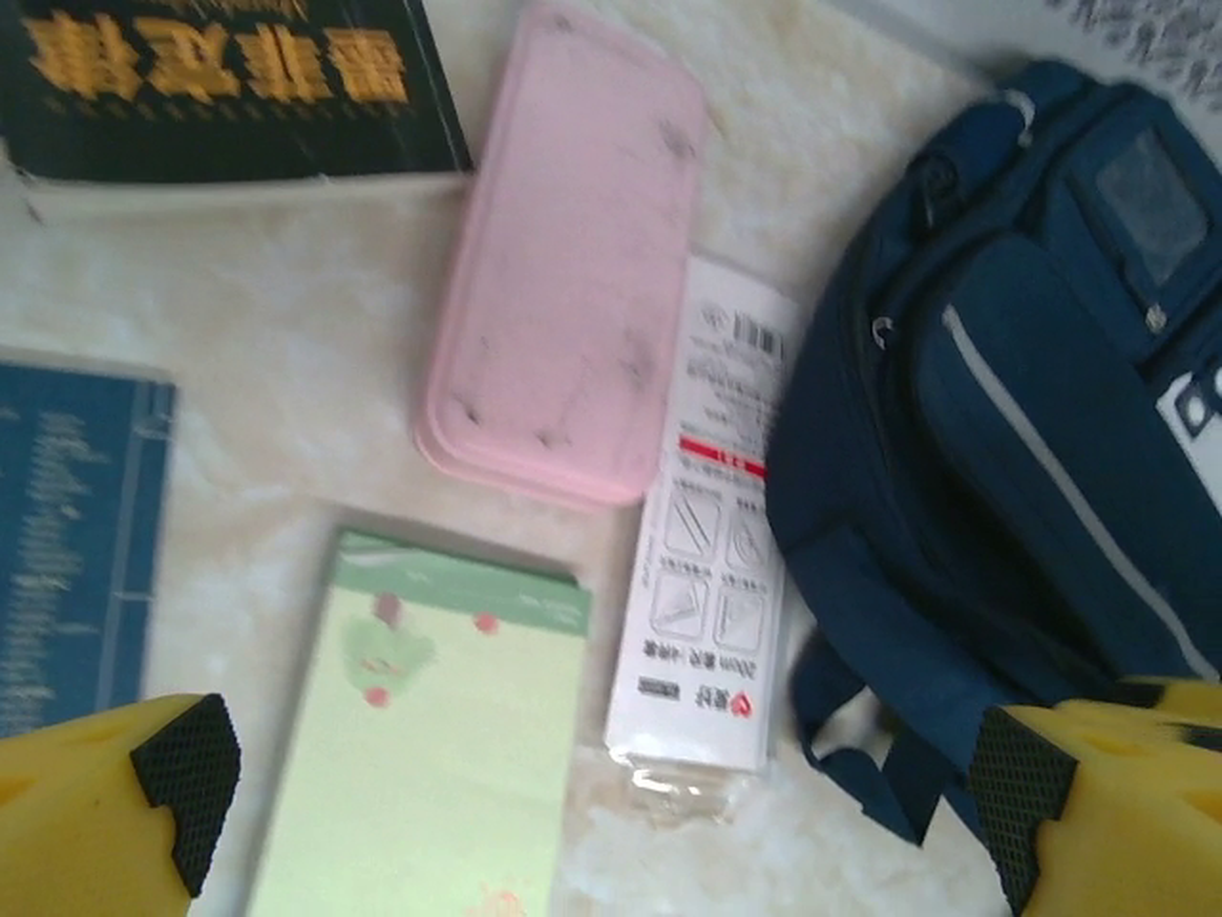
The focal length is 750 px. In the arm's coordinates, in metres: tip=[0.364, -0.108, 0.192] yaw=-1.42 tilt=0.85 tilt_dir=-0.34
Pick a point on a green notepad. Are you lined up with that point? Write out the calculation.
Green notepad: pixel (430, 747)
Spot straight below the gripper: (356, 696)
Offset right in the picture ≈ 0.025 m
Offset up in the picture ≈ -0.016 m
Picture right, in the arm's axes = (cos(yaw), sin(yaw)) = (cos(-1.42), sin(-1.42)) = (0.150, -0.989)
Picture up, in the arm's axes = (-sin(yaw), cos(yaw)) = (0.989, 0.150)
Move = offset right × picture right + offset up × picture up = 0.025 × (0.150, -0.989) + (-0.016) × (0.989, 0.150) = (-0.012, -0.027) m
Goal = tip + move = (0.364, -0.108) + (-0.012, -0.027) = (0.352, -0.135) m
Length of the move = √((-0.012)² + (-0.027)²) = 0.030 m
Lined up (within 0.02 m)? 0.030 ≥ 0.02, so no
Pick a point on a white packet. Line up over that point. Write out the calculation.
White packet: pixel (707, 574)
Spot straight below the gripper: (356, 696)
Offset right in the picture ≈ 0.137 m
Offset up in the picture ≈ 0.048 m
Picture right, in the arm's axes = (cos(yaw), sin(yaw)) = (cos(-1.42), sin(-1.42)) = (0.150, -0.989)
Picture up, in the arm's axes = (-sin(yaw), cos(yaw)) = (0.989, 0.150)
Move = offset right × picture right + offset up × picture up = 0.137 × (0.150, -0.989) + 0.048 × (0.989, 0.150) = (0.068, -0.128) m
Goal = tip + move = (0.364, -0.108) + (0.068, -0.128) = (0.432, -0.236) m
Length of the move = √(0.068² + (-0.128)²) = 0.145 m
Already lined up (within 0.02 m)? 0.145 ≥ 0.02, so no
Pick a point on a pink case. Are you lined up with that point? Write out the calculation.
Pink case: pixel (564, 287)
Spot straight below the gripper: (356, 696)
Offset right in the picture ≈ 0.057 m
Offset up in the picture ≈ 0.145 m
Picture right, in the arm's axes = (cos(yaw), sin(yaw)) = (cos(-1.42), sin(-1.42)) = (0.150, -0.989)
Picture up, in the arm's axes = (-sin(yaw), cos(yaw)) = (0.989, 0.150)
Move = offset right × picture right + offset up × picture up = 0.057 × (0.150, -0.989) + 0.145 × (0.989, 0.150) = (0.152, -0.035) m
Goal = tip + move = (0.364, -0.108) + (0.152, -0.035) = (0.516, -0.143) m
Length of the move = √(0.152² + (-0.035)²) = 0.156 m
Lined up (within 0.02 m)? 0.156 ≥ 0.02, so no
